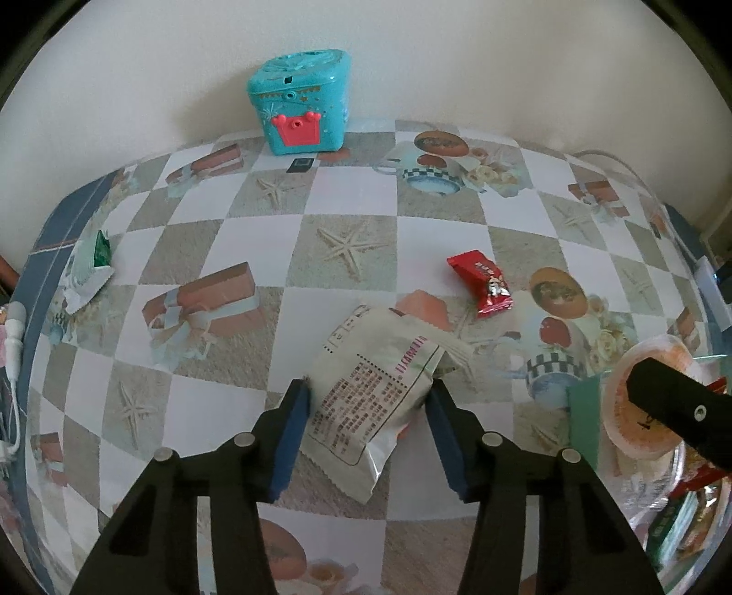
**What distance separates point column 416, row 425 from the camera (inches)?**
About 5.1 inches.

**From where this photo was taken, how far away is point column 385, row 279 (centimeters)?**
About 16.4 centimeters.

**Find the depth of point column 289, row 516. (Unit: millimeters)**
About 110 millimeters.

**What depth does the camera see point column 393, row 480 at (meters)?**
About 0.118 meters.

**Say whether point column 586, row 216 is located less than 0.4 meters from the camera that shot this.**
Yes.

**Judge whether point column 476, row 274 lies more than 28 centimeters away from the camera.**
No.

